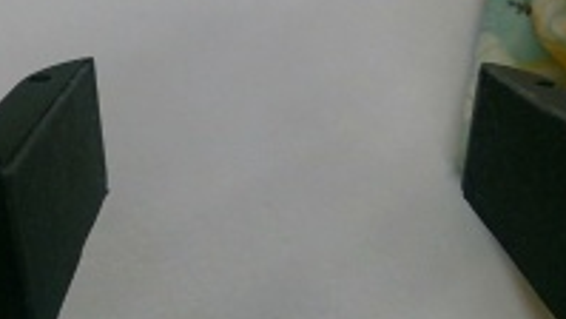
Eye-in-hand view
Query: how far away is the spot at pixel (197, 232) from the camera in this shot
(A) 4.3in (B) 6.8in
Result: B
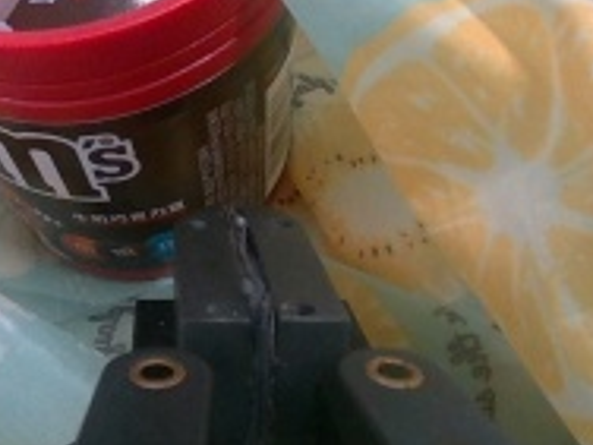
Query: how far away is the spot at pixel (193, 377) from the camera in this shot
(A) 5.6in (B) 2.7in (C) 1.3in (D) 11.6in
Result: B
